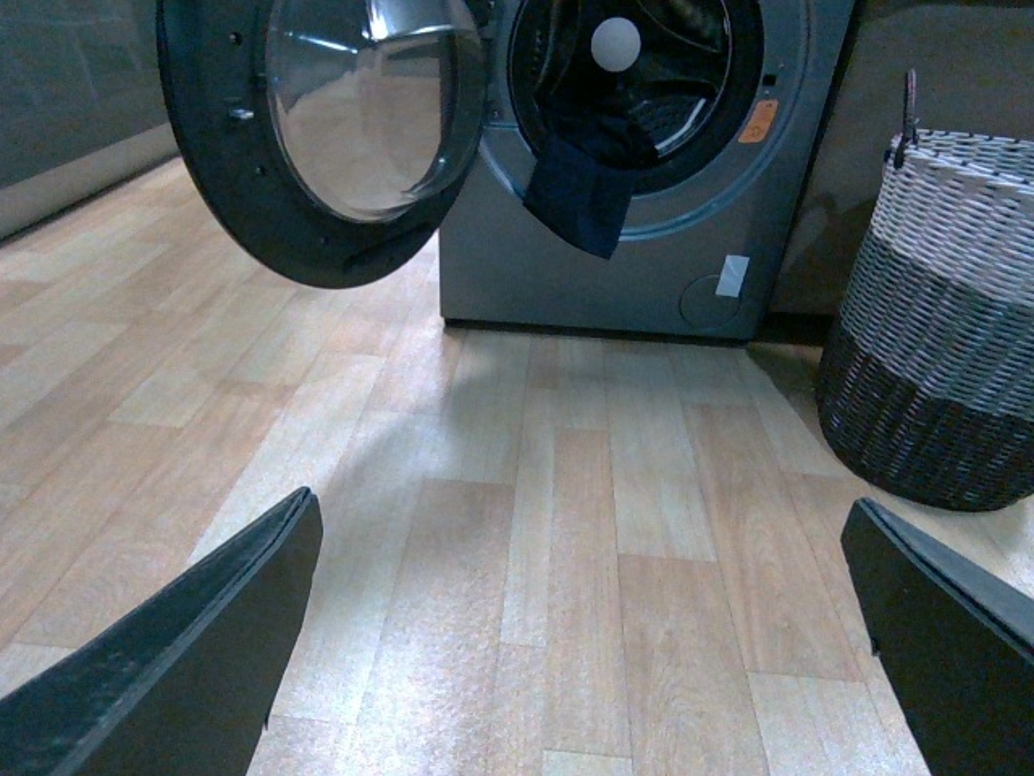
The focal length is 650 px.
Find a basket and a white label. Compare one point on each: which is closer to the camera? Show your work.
Basket: at (924, 392), depth ≈ 86.4 cm
White label: at (734, 270), depth ≈ 113.7 cm
Depths: 86.4 < 113.7
Closer: basket
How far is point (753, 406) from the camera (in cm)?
111.5
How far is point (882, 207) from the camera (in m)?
0.89
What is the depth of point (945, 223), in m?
0.80
